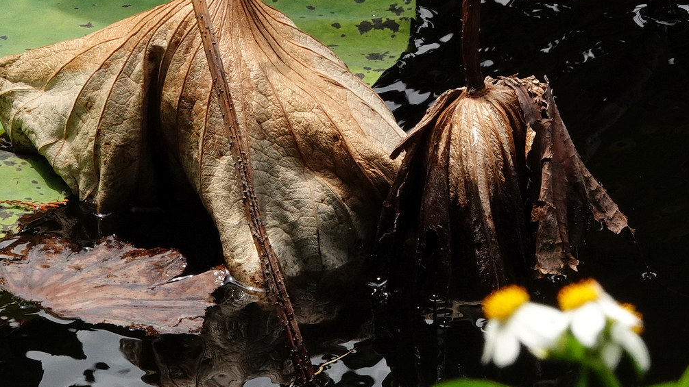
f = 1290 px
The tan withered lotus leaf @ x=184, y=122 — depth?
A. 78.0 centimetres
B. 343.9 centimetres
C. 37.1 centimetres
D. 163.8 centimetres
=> A
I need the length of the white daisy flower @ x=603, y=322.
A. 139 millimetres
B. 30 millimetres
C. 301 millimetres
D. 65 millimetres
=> B
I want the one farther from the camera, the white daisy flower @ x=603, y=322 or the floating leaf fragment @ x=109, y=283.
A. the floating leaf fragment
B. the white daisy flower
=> A
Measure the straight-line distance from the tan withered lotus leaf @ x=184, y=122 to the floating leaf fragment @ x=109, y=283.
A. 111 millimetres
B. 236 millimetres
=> A
